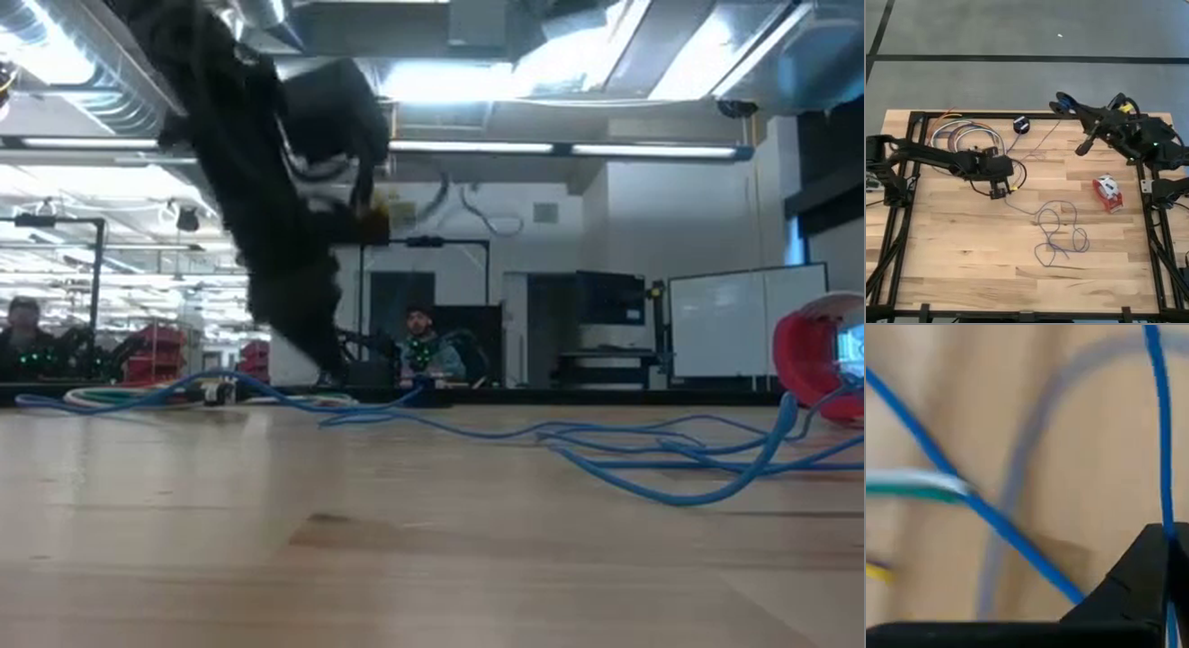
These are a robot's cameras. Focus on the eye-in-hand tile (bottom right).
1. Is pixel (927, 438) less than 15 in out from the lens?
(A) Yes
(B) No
A
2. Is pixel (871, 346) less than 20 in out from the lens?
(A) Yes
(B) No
A
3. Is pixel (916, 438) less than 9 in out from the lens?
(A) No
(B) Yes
B
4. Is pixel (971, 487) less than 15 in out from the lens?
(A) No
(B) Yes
B
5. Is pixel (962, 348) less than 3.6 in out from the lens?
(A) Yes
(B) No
B
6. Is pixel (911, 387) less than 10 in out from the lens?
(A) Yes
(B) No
A
